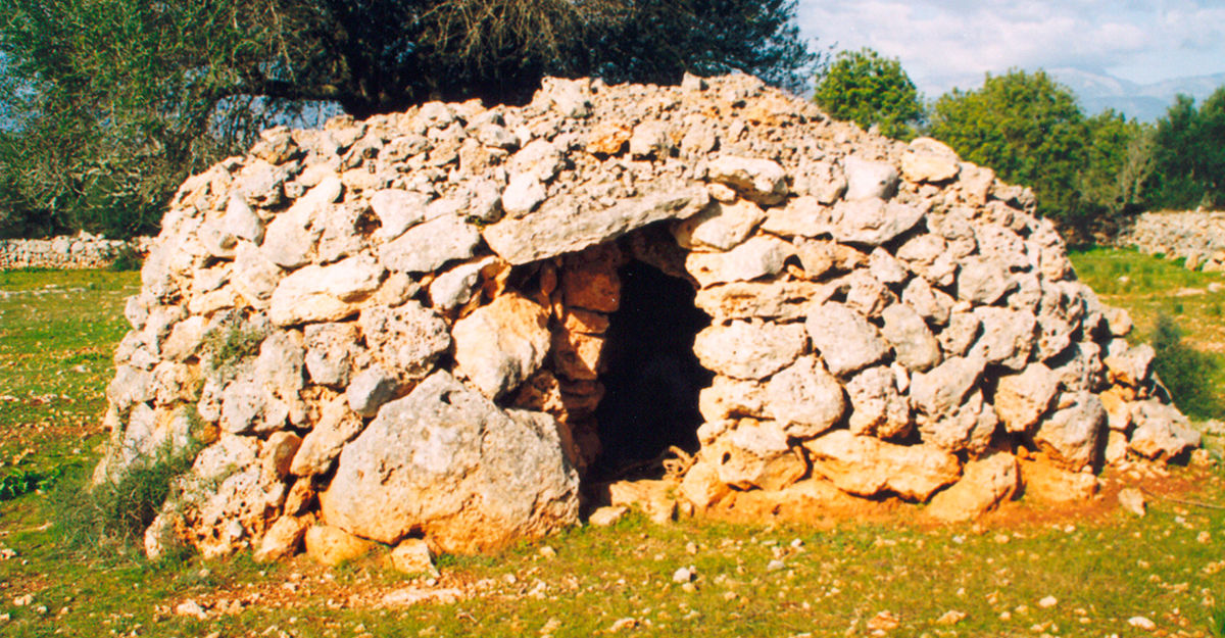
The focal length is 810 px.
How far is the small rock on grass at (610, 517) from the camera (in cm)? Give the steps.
Opposite edges: (588, 517), (623, 517)
Actual span ~ 24.6 cm
Span in pixels = 623 - 588 = 35 px
Depth = focal length * actual span / span in pixels = 810 * 24.6 / 35 = 569.3 cm
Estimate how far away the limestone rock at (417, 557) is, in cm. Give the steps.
Opposite edges: (390, 554), (439, 574)
Actual span ~ 33.5 cm
Span in pixels = sqrt((439 - 390)**2 + (574 - 554)**2) = 53 px
Depth = focal length * actual span / span in pixels = 810 * 33.5 / 53 = 512.0 cm
